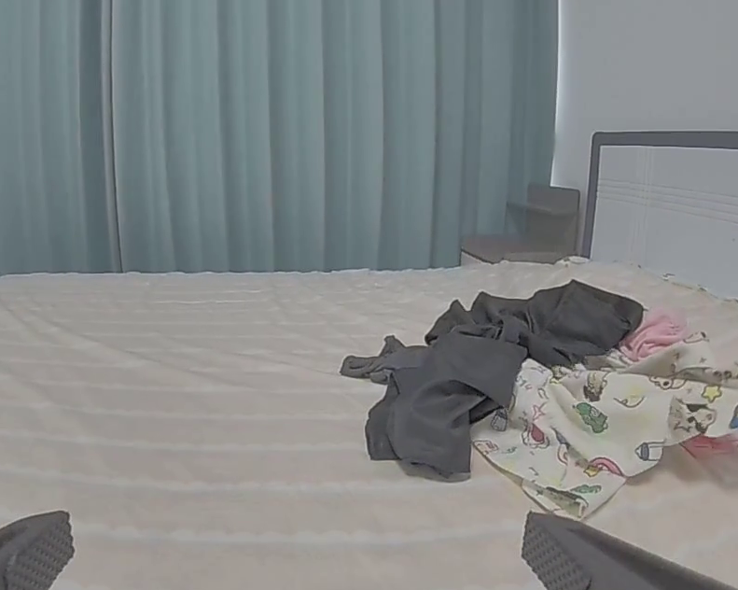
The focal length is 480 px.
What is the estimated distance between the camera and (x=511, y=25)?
170.7 cm

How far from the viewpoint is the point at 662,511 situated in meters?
0.47

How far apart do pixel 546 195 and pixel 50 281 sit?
1749mm

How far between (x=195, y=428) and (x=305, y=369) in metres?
0.24

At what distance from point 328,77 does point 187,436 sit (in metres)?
1.40

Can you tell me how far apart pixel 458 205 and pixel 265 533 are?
1.64 meters

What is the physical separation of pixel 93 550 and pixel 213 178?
1.44 m

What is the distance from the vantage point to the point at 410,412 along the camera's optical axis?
0.54 m

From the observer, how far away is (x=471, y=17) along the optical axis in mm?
1675

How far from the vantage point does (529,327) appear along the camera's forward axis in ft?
2.49

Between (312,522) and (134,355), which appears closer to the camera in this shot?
(312,522)

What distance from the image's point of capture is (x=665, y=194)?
4.100 ft

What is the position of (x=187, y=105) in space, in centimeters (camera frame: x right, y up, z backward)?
(-62.1, 66.4, -152.6)

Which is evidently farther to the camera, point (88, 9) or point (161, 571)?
point (88, 9)

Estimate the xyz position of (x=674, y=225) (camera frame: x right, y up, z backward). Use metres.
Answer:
(0.844, 0.183, -1.227)

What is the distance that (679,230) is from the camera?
120.4 cm

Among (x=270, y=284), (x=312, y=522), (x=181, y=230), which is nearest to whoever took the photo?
(x=312, y=522)

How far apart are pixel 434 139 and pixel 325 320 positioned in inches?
39.75

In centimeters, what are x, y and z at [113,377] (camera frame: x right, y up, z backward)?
(-41.0, -13.7, -70.7)

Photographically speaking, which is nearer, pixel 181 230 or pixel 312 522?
pixel 312 522

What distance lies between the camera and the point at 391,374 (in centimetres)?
75.3

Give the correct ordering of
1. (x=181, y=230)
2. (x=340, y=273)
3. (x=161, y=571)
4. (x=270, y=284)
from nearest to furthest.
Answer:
(x=161, y=571), (x=270, y=284), (x=340, y=273), (x=181, y=230)

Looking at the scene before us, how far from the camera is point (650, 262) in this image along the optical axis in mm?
1324
